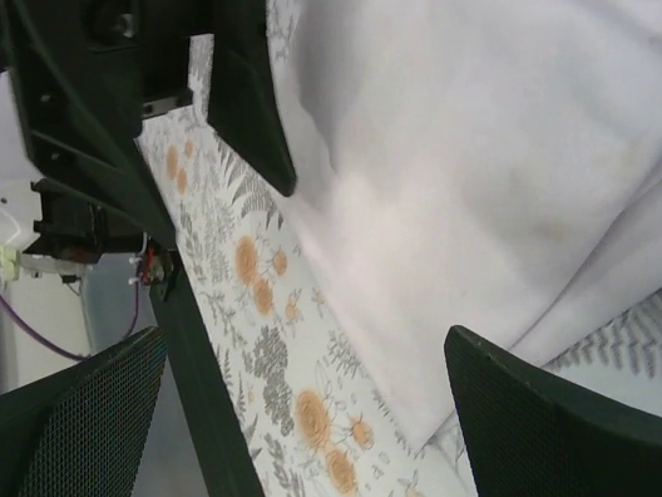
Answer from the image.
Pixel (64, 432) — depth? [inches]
3
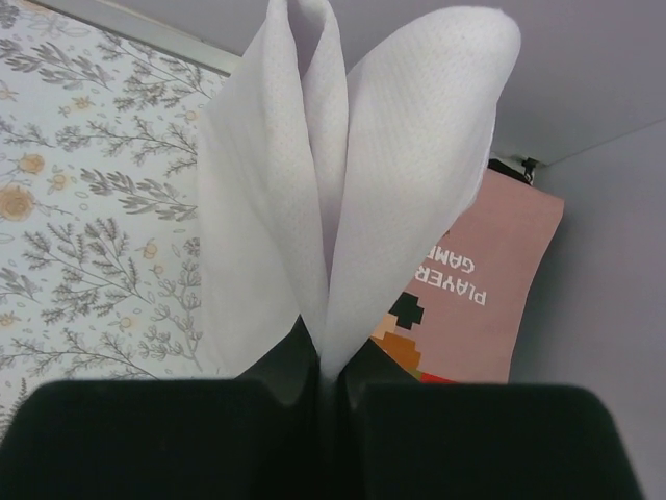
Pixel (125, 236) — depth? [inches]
15
